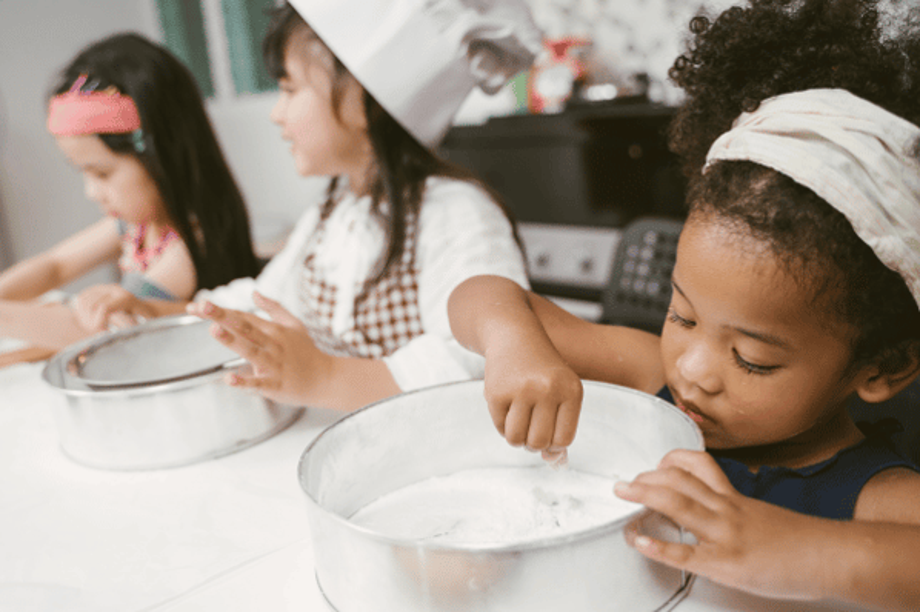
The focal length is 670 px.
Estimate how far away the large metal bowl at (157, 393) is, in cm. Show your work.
Opposite edges: (75, 462), (297, 407)
Actual span ≈ 20.3 cm
Apparent span = √((297 − 75)² + (462 − 407)²) = 229 px
Distance = focal length × actual span / apparent span = 670 × 20.3 / 229 = 59.4 cm
